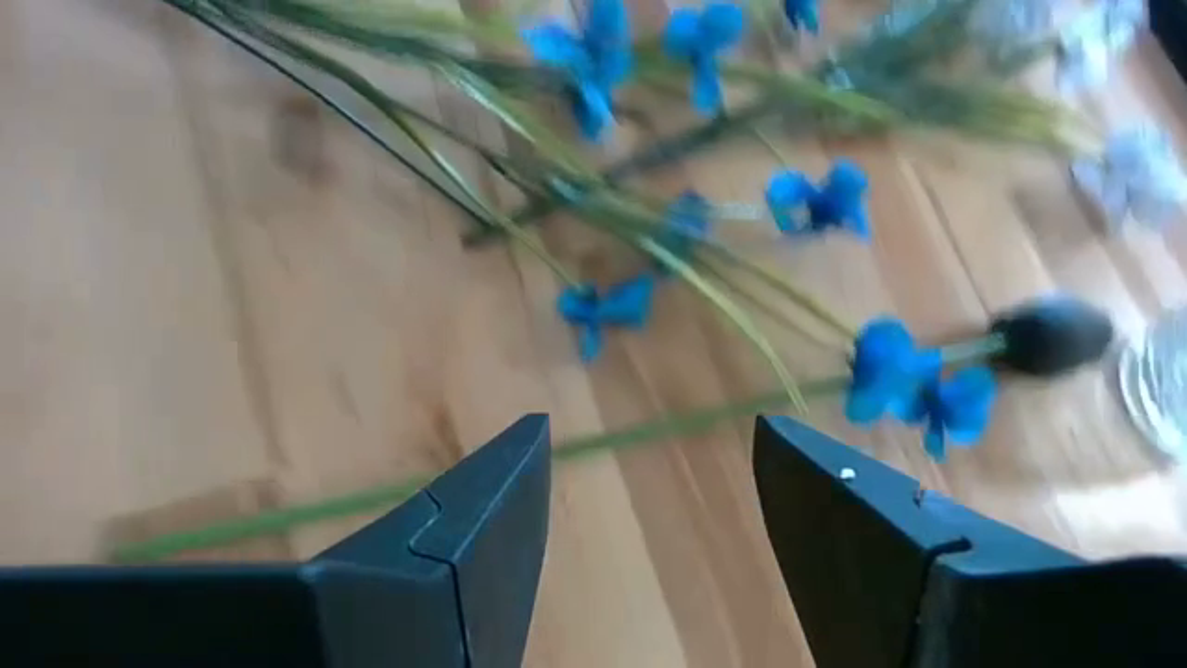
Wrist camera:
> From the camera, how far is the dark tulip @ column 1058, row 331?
22.1 centimeters
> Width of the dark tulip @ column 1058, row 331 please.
3.8 centimeters
